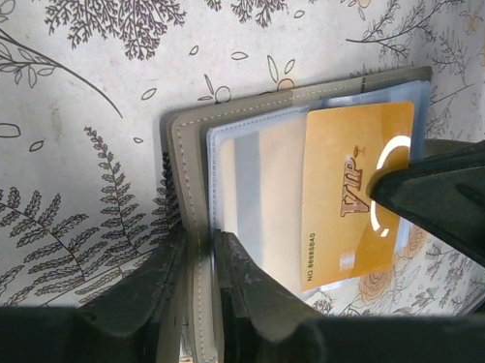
axial distance tip to the card holder seen at (189, 124) ... 2.2 centimeters
the gold card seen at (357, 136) offset from gripper (L/R) ... 6.7 centimeters right
gripper advance needed to reach the gold card ... 5.0 centimeters
